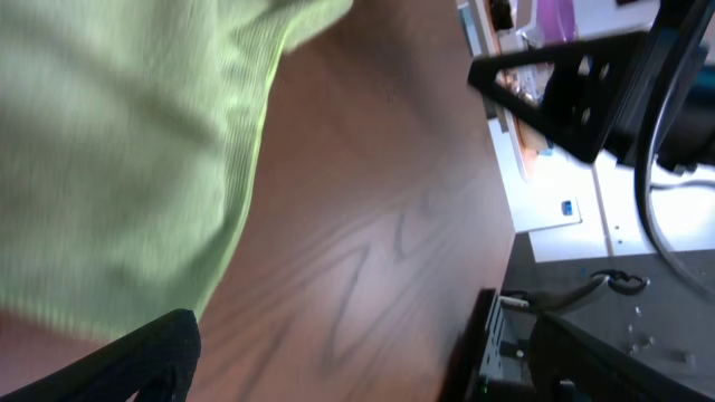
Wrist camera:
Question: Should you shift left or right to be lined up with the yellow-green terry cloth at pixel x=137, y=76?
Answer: Left

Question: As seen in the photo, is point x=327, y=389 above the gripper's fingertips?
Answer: No

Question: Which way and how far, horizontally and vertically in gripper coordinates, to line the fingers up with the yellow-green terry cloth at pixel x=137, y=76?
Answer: 0.099 metres to the left, 0.052 metres up

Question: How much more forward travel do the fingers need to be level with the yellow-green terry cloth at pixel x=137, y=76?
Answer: 0.099 metres

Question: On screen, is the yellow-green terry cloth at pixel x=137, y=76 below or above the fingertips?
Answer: Above

